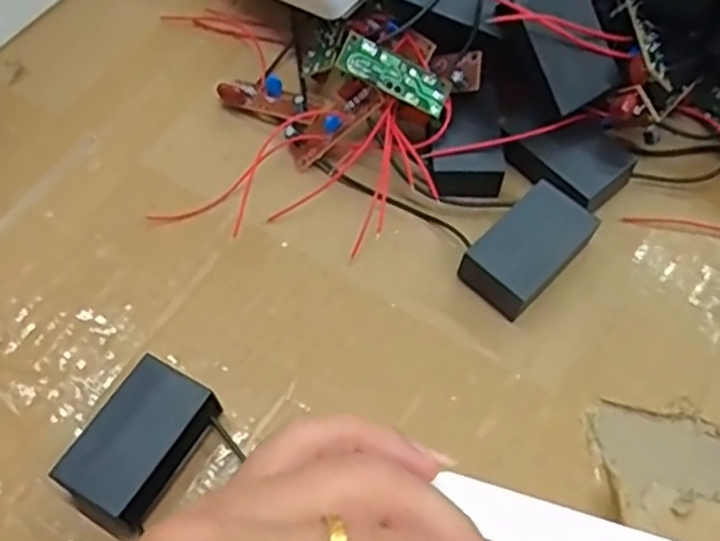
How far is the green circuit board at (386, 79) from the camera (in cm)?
29.5
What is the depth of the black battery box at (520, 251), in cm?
28.4
